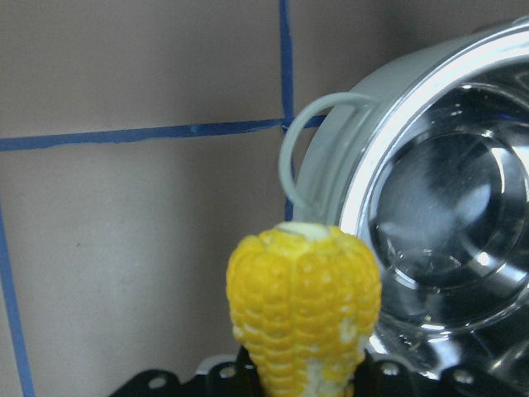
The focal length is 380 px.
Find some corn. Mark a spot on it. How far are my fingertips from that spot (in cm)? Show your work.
Where the fingertips would meet: at (296, 337), depth ≈ 16.0 cm
Corn: at (303, 280), depth ≈ 11.0 cm
Ahead = object depth − fingertip depth = 11.0 − 16.0 = -5.0 cm
Right of the fingertips ≈ -0.2 cm
Down from the fingertips ≈ -3.5 cm
Distance = √(ahead² + right² + down²) = √((-5.0)² + (-0.2)² + (-3.5)²) = 6.1 cm
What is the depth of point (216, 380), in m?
0.109
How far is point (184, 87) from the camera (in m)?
0.309
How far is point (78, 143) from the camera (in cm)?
30.8
